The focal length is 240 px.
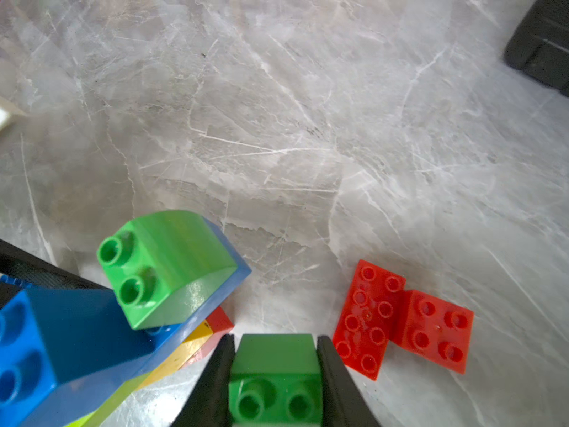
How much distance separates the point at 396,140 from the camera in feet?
0.708

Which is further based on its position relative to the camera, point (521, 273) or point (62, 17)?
point (62, 17)

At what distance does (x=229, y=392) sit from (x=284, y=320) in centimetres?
11.1

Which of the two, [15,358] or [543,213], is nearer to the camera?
[15,358]

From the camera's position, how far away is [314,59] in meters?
0.257

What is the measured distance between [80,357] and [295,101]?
23.9cm

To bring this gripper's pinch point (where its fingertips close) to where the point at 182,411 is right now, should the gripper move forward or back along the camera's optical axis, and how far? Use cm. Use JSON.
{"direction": "back", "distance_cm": 3.4}

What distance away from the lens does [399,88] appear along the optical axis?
9.08 inches

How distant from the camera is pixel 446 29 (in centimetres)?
24.3

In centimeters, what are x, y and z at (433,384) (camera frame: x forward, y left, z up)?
(16.1, -9.7, -10.4)

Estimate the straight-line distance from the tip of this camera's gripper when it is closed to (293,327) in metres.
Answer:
0.093

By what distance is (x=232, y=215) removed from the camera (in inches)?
8.56

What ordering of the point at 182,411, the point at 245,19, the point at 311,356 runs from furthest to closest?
the point at 245,19, the point at 311,356, the point at 182,411

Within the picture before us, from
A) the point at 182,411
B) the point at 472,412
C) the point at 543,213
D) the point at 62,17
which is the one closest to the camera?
the point at 182,411

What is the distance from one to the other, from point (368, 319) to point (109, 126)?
327 mm

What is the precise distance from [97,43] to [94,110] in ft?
0.379

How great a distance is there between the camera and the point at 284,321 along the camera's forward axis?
0.606 feet

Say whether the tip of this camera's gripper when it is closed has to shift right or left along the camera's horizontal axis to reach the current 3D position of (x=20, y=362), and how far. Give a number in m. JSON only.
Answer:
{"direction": "left", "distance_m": 0.067}

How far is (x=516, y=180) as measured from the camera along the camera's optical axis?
0.626ft

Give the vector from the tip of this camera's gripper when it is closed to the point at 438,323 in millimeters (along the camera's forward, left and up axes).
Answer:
(42, -89, -7)

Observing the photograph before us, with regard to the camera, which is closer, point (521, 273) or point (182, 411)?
point (182, 411)

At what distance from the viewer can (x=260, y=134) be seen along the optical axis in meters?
0.239

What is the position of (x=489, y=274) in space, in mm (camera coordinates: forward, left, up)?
(175, -144, -40)

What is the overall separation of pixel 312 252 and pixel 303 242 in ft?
0.035

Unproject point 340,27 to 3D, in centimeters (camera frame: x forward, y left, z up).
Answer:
(26.5, -6.1, 19.0)

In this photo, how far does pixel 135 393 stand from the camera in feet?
0.607

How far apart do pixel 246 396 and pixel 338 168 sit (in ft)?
0.582
